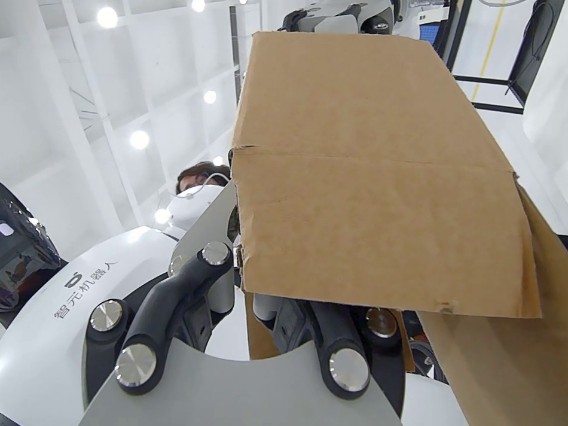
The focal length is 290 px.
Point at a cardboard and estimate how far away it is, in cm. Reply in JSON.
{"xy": [376, 190], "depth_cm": 6.9}
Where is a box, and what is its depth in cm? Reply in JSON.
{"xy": [347, 128], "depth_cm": 7.9}
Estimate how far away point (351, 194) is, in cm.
7.0
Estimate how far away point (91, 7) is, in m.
3.313
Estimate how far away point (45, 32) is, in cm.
287.0
